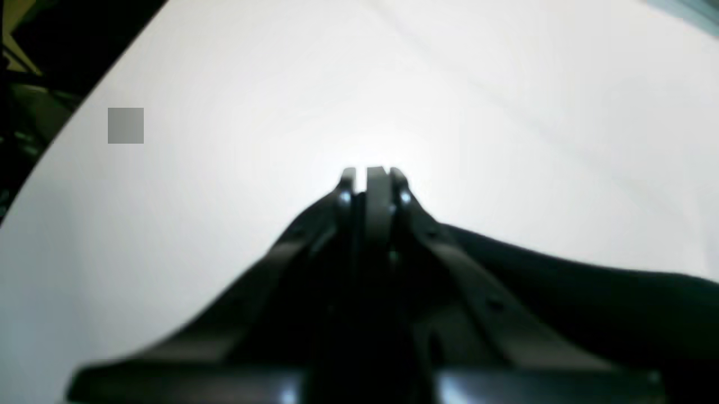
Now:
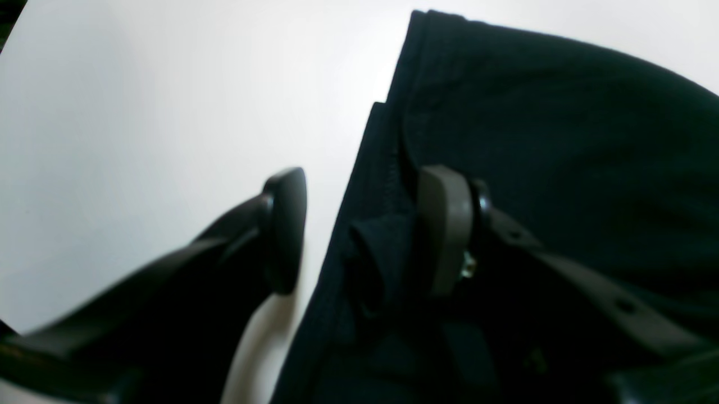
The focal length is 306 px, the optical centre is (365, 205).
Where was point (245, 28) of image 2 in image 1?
[184, 263]
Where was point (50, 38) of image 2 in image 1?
[19, 270]
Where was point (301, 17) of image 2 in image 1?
[227, 253]
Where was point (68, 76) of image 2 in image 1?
[29, 305]
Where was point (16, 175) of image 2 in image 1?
out of view
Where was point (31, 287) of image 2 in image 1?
out of view
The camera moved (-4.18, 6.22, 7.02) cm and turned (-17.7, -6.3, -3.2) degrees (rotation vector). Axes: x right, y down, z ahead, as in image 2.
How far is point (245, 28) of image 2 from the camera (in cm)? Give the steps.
Match in image 1: (184, 263)
Lens distortion: small
Without the rotation = (184, 263) rotated by (17.7, 6.3, 3.2) degrees = (228, 158)
Shift in y = 158 − 28 = 130 px
Pixels from centre = 158 − 205 = -47 px
Depth = (focal length × move down − pixels from centre × move ahead) / shift = (306 × 6.22 − (-47) × 7.02) / 130 = (1903.32 − (-329.94)) / 130 = 2233.26 / 130 = 17.2 cm
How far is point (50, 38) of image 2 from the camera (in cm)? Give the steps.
Match in image 1: (19, 270)
Lens distortion: too large to triangulate
Depth ≈ 17.7 cm
